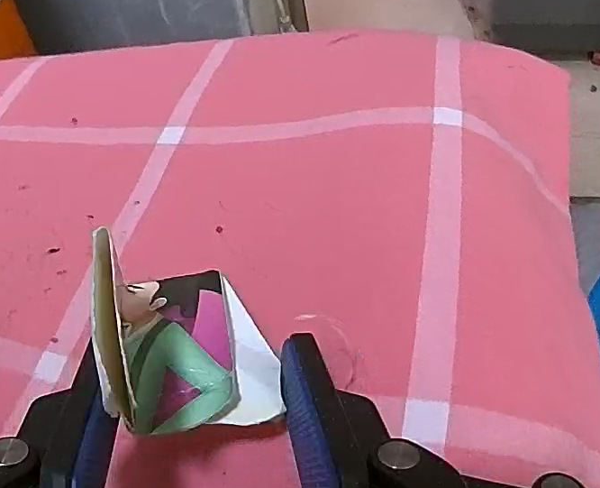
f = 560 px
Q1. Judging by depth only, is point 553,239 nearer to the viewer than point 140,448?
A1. No

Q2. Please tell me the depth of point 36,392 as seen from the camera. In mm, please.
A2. I'd estimate 133 mm.

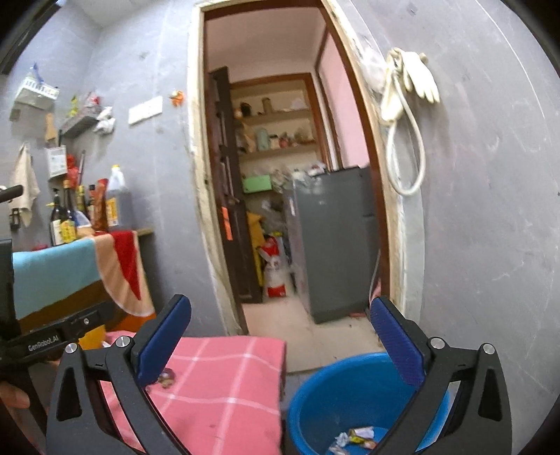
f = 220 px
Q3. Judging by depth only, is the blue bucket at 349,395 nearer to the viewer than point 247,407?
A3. No

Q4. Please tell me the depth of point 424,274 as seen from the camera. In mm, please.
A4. I'd estimate 706 mm.

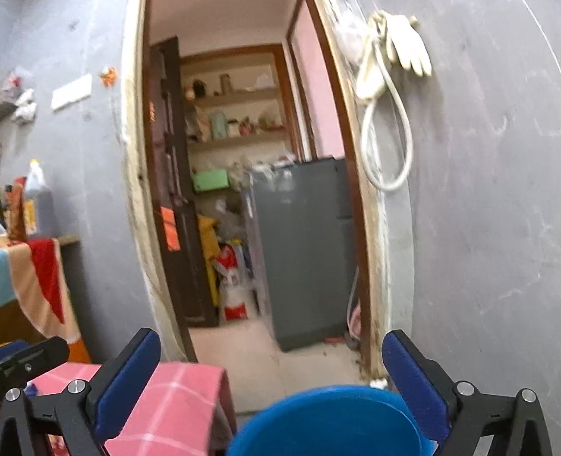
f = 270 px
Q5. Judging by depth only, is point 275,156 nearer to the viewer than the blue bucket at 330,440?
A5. No

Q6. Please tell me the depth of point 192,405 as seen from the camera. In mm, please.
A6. I'd estimate 249 mm.

